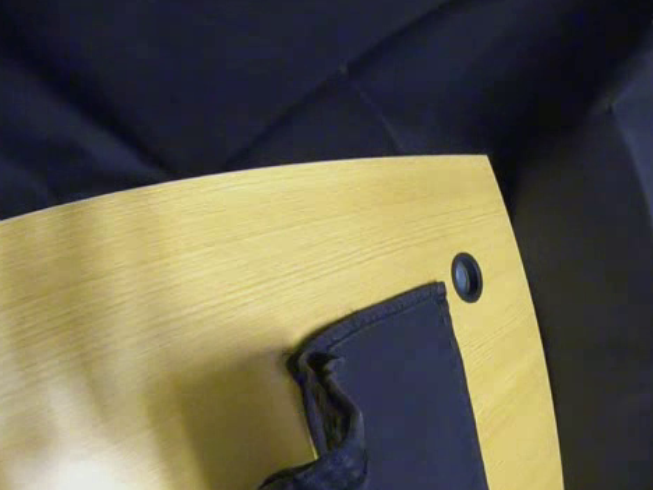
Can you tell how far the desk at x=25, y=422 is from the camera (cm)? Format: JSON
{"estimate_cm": 17.1}
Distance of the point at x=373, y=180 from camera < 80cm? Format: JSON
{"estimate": true}
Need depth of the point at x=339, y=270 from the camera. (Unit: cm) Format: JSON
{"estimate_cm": 33.2}
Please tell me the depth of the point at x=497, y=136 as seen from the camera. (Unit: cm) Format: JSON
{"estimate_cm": 52.8}
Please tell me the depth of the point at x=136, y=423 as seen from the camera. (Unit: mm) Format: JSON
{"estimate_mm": 207}
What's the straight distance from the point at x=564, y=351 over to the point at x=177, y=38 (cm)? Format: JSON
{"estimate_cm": 70.7}
